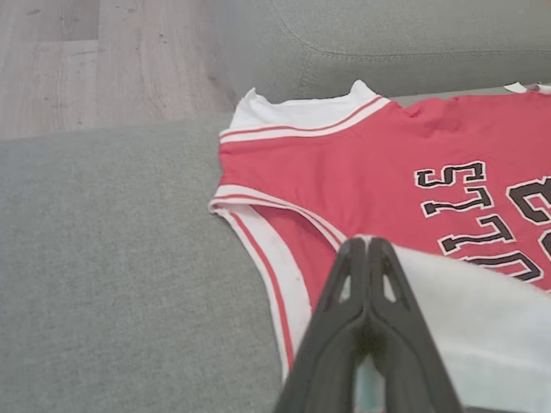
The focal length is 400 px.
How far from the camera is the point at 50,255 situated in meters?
0.261

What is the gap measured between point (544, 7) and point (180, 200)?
0.699m

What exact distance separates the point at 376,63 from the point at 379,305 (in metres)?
0.485

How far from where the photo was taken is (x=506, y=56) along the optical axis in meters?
0.539

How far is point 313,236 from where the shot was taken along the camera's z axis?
0.853ft

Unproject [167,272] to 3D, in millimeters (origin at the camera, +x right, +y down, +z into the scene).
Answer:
(-61, 39, 249)

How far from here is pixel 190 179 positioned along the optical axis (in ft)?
0.992

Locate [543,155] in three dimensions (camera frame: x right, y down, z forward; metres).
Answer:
(0.237, -0.047, 0.318)

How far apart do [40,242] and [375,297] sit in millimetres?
246

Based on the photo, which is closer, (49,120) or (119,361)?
(119,361)

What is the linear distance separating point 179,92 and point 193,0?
0.421 m

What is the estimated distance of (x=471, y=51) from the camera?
0.525 meters

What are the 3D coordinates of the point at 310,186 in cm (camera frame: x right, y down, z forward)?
(2.5, -1.4, 28.8)

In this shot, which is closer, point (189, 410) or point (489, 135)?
point (189, 410)

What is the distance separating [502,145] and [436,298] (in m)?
0.281

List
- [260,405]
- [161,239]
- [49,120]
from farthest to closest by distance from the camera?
[49,120]
[161,239]
[260,405]

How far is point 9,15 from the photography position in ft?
3.618

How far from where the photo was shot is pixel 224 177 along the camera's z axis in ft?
0.958

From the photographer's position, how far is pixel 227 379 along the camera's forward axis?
20.8 cm

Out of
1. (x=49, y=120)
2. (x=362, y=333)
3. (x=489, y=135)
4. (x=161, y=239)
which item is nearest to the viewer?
(x=362, y=333)

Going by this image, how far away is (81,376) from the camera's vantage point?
21.3 centimetres

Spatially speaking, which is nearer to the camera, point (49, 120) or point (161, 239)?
point (161, 239)
